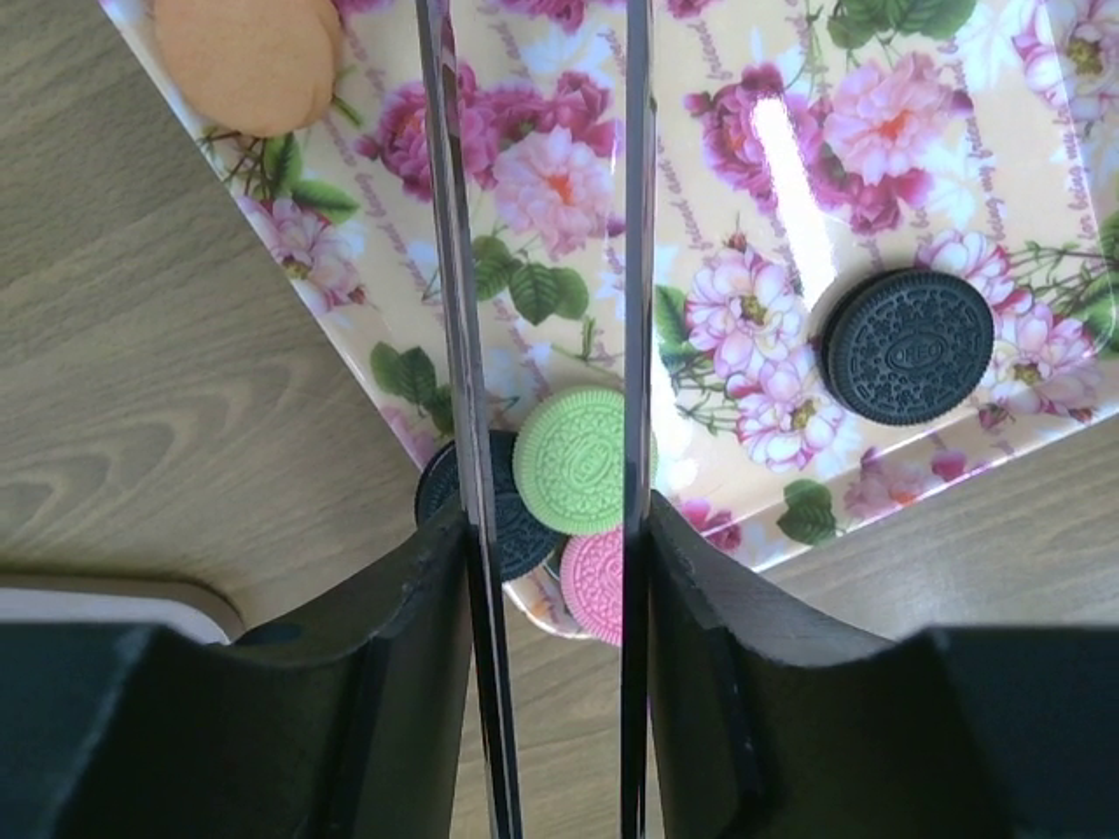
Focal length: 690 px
Is the black cookie located at (906, 341) less than 30 mm in width? -> nope
The black cookie located at (906, 341) stays where it is. Does the pink cookie located at (591, 558) need to move up or down in the image to get there? -> up
Say whether the black cookie located at (906, 341) appears up or down from the floral tray located at (848, 138) in the image. -> down
To put the black cookie located at (906, 341) where the pink cookie located at (591, 558) is, should it go right or left in the photo? -> left
Looking at this image, is the floral tray located at (848, 138) placed to the right or the left of the pink cookie located at (591, 558)? -> right
